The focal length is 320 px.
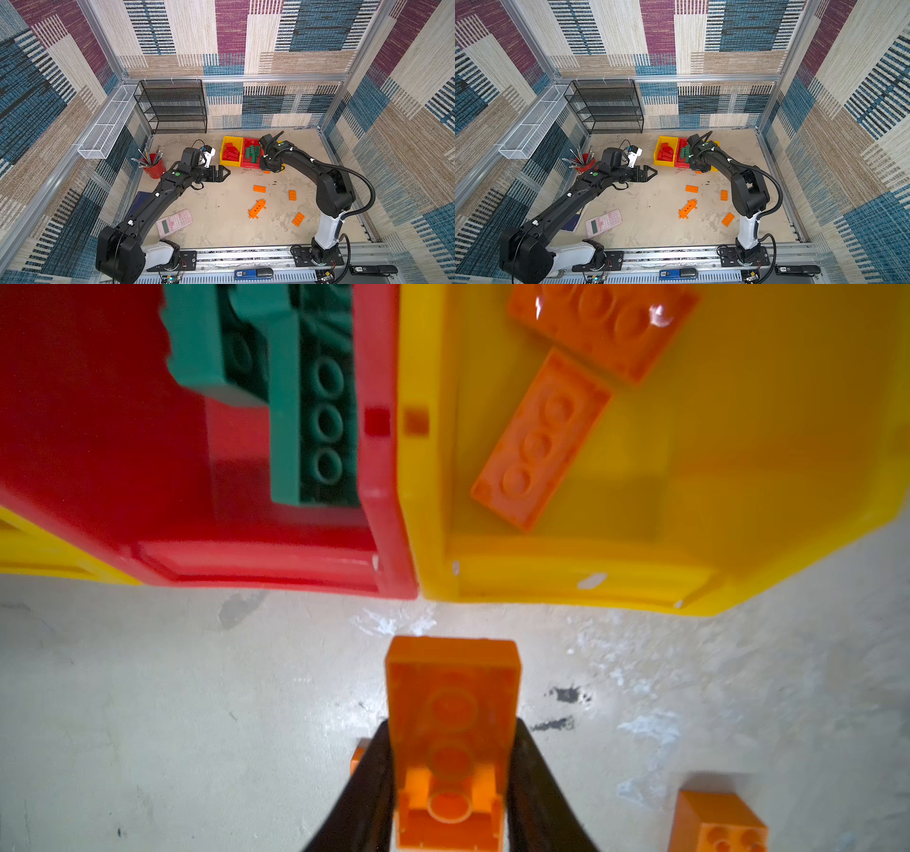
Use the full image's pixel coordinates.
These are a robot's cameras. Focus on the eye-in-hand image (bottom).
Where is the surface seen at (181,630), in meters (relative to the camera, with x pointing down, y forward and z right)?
(0.035, 0.178, -0.149)

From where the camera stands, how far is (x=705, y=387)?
5.00 inches

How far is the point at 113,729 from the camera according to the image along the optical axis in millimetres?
192

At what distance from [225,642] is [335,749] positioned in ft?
0.276

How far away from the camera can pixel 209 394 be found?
5.26 inches

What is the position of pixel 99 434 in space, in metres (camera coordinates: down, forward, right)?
(-0.043, 0.113, -0.123)

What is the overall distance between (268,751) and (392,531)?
173mm

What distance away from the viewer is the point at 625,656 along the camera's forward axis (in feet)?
0.546

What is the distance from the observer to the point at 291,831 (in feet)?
0.648

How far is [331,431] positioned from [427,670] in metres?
0.104

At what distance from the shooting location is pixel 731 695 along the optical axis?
16.7 centimetres

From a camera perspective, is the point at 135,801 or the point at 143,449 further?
the point at 135,801

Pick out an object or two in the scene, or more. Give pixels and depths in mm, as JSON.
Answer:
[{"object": "yellow bin", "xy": [567, 579], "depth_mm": 119}, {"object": "brick", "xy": [452, 677], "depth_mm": 74}]

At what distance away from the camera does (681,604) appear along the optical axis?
12.5cm

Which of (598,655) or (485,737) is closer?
(485,737)

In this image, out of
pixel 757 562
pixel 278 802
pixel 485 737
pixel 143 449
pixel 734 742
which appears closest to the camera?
pixel 485 737

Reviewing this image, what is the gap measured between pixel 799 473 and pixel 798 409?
17 millimetres

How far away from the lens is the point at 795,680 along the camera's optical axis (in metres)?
0.164
